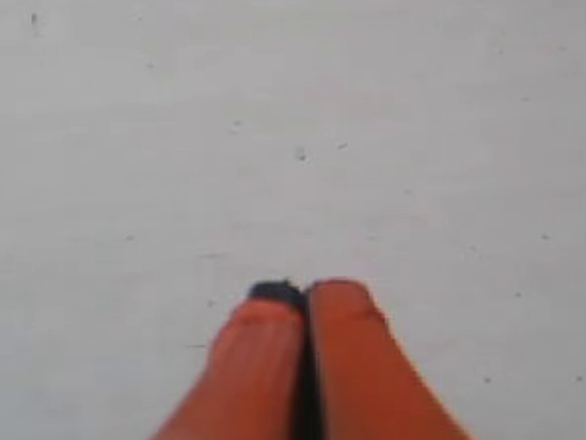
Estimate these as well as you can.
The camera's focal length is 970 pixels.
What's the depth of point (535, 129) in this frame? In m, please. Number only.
0.414
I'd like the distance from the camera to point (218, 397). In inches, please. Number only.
3.5
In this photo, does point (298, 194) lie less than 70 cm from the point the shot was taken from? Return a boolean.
true
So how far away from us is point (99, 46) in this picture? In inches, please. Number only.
19.0
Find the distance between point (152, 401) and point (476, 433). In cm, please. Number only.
10.3
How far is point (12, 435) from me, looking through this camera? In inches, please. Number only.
12.7
